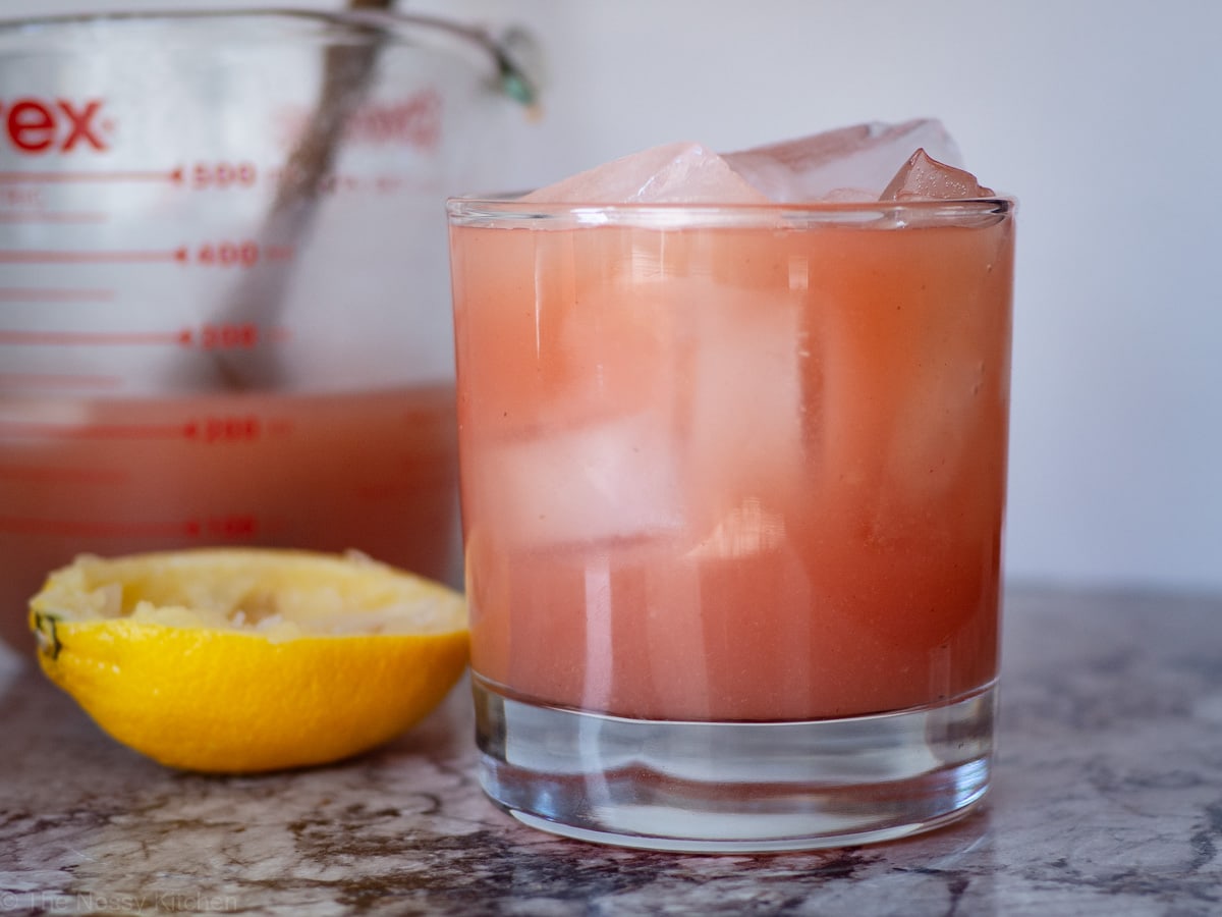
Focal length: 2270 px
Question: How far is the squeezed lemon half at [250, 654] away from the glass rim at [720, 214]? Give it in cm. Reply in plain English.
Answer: A string stretched from the squeezed lemon half at [250, 654] to the glass rim at [720, 214] would measure 10.6 centimeters.

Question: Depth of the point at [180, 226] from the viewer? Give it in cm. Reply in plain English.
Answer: The point at [180, 226] has a depth from the camera of 42.5 centimeters.

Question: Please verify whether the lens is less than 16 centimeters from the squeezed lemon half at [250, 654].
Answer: No.

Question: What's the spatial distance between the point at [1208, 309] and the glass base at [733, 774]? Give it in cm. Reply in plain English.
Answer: The distance from the point at [1208, 309] to the glass base at [733, 774] is 22.3 centimeters.

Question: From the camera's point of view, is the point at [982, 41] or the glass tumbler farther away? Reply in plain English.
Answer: Between the point at [982, 41] and the glass tumbler, the one that lies farther from the camera is the point at [982, 41].

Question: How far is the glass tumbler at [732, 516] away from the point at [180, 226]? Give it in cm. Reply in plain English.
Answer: The distance separating the glass tumbler at [732, 516] and the point at [180, 226] is roughly 15.0 centimeters.

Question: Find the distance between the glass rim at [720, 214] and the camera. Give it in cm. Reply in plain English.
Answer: The distance from the camera to the glass rim at [720, 214] comes out to 31.6 centimeters.

